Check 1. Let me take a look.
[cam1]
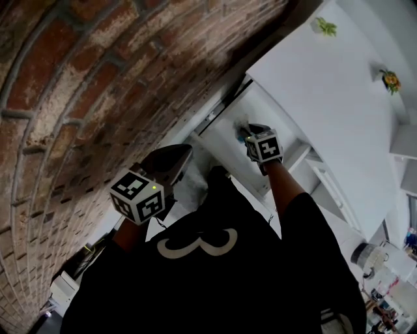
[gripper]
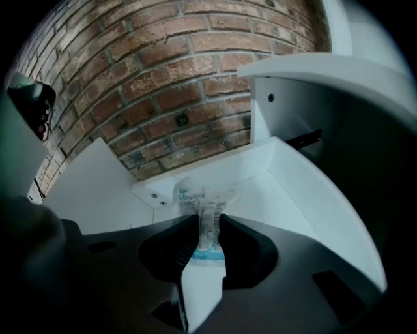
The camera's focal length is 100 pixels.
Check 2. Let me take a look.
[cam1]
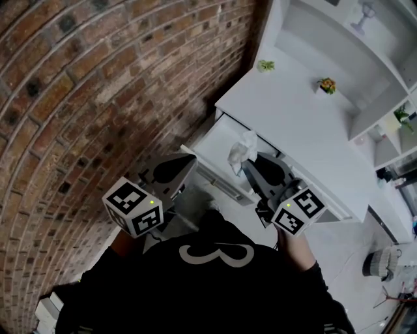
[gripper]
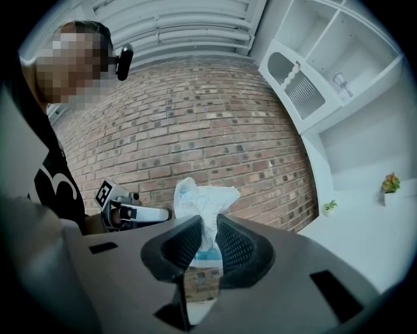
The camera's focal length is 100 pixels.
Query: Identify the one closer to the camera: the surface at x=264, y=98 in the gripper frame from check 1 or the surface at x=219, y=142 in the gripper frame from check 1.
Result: the surface at x=264, y=98 in the gripper frame from check 1
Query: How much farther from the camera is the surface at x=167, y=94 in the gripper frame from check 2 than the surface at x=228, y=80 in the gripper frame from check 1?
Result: 38.0 centimeters
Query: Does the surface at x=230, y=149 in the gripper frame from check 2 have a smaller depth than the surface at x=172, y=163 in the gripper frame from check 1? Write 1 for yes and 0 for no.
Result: 0
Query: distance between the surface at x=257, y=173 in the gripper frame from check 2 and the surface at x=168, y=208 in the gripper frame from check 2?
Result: 49.9 centimeters
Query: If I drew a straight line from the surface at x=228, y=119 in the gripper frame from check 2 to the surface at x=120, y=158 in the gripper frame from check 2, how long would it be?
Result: 68.7 centimeters
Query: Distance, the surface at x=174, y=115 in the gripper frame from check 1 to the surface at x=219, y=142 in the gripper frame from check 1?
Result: 16.3 centimeters
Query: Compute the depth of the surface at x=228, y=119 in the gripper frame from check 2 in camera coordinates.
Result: 57.3 centimeters
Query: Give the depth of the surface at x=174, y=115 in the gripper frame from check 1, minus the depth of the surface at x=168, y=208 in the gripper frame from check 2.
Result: -20.2 centimeters
